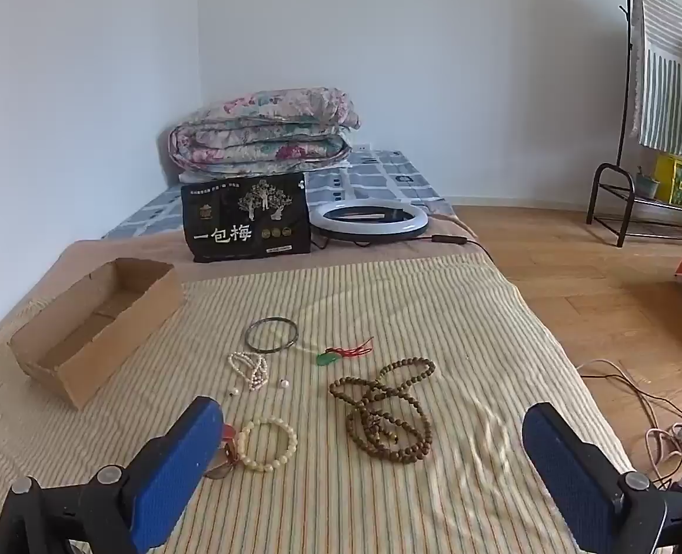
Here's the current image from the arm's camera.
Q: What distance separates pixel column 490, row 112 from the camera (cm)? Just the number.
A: 166.9
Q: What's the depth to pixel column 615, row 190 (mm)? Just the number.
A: 1506
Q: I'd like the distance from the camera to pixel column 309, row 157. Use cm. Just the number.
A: 134.0
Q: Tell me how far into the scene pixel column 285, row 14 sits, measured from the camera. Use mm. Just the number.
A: 1430
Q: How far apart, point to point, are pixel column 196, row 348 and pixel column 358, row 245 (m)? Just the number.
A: 0.366
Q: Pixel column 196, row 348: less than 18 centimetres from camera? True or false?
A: false
